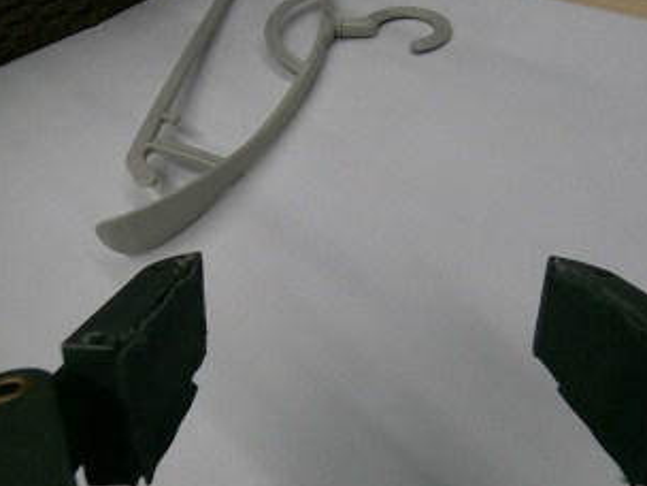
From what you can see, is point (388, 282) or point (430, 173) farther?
point (430, 173)

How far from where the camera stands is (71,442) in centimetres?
6.9

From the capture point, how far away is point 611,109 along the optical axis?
0.267 meters

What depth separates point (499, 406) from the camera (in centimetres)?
16.9

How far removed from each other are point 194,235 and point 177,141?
3.11 inches

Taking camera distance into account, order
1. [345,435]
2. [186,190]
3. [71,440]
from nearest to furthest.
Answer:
[71,440]
[345,435]
[186,190]

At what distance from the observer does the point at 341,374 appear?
0.183m

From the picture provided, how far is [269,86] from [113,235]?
0.498 feet

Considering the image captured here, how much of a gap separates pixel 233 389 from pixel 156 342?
115mm

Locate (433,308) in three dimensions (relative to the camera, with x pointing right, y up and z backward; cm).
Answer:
(4.7, -2.8, -19.7)

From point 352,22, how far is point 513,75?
0.402 ft

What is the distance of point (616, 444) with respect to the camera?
0.074 m

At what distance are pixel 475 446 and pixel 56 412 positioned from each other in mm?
143

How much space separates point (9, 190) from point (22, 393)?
25.7 cm

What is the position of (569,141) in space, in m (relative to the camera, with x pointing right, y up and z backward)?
(0.136, 0.056, -0.254)

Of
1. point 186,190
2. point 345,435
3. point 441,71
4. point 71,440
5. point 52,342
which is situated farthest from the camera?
point 441,71

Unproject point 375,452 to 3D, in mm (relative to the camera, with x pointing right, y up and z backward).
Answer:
(19, -74, -163)

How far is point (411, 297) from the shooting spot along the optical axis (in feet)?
0.660

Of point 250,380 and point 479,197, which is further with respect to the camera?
point 479,197

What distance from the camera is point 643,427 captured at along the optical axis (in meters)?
0.068

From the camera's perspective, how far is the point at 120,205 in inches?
9.99

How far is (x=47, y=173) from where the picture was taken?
276 millimetres

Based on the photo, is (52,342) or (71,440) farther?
(52,342)
